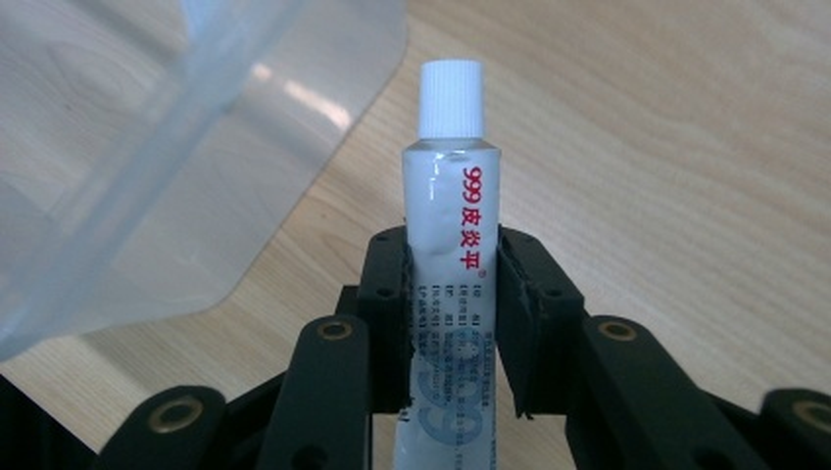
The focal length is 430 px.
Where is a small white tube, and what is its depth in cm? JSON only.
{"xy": [445, 435], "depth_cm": 9.5}
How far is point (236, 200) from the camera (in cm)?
18.9
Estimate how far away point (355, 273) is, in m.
0.183
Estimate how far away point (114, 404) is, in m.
0.181
